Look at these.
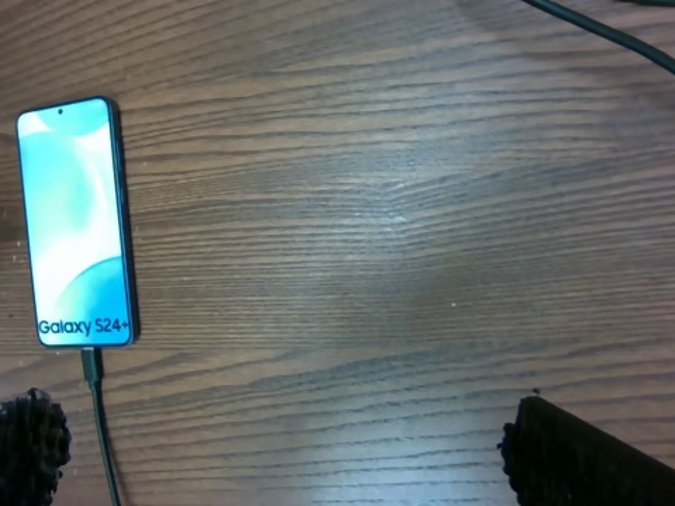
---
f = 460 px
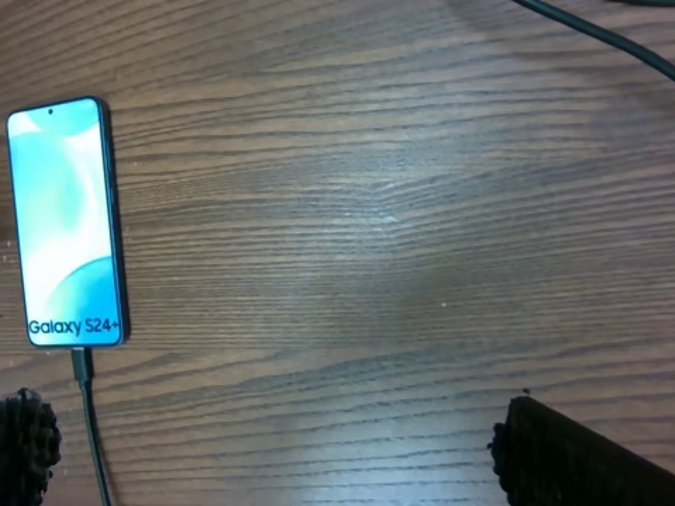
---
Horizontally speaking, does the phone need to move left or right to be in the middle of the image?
right
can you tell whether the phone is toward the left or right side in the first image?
left
